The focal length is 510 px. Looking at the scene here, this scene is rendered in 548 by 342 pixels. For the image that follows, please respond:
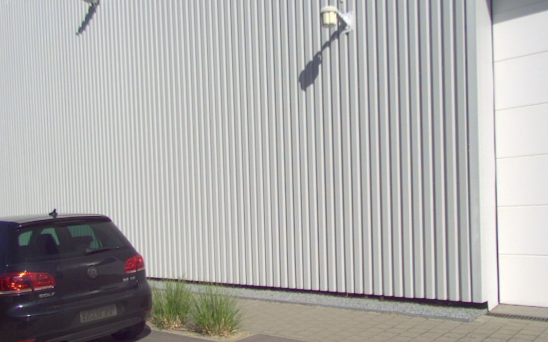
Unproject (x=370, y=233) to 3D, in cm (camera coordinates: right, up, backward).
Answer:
(134, -85, -712)

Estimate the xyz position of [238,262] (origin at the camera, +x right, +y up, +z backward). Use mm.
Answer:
(-607, -1503, -8600)

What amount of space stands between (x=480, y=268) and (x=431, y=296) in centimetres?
72

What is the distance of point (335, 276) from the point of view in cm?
742

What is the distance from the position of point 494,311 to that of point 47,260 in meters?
5.11

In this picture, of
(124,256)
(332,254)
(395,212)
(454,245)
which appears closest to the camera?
(124,256)

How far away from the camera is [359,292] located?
717cm

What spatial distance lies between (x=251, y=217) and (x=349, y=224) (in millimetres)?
1853

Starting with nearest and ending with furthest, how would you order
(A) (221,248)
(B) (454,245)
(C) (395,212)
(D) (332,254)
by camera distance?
1. (B) (454,245)
2. (C) (395,212)
3. (D) (332,254)
4. (A) (221,248)

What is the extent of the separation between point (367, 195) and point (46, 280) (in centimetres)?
436

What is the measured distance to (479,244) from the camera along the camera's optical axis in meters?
6.21

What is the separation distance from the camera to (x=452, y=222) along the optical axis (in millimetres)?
6472

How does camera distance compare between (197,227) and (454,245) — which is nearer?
(454,245)

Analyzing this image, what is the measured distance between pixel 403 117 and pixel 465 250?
1830mm

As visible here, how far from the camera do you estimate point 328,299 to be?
24.0ft

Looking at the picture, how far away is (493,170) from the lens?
6.70 metres

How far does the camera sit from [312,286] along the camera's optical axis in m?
7.67

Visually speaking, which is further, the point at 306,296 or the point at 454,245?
the point at 306,296

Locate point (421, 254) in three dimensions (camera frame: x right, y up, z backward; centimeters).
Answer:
(191, -106, -664)

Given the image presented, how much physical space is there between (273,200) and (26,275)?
4477 mm

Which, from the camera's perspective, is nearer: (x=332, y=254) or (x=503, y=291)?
(x=503, y=291)

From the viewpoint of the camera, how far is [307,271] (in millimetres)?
7738

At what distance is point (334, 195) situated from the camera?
751 cm
